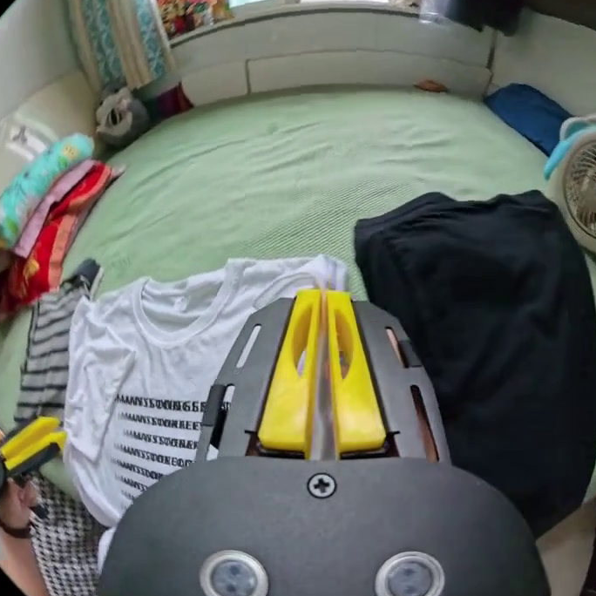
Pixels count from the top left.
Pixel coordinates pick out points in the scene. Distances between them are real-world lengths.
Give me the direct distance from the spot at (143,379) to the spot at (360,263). Roughly 37.6 cm.
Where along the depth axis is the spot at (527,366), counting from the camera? Roughly 14.2 cm.
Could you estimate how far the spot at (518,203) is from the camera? Roughly 21.3 cm.
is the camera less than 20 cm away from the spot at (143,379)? No.
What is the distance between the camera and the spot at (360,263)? Roughly 24.6 cm.
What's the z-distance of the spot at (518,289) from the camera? Roughly 17.2 cm.
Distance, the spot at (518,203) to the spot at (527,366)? Roughly 21.3 cm.
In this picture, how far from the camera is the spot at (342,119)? Roughly 71.2 cm.
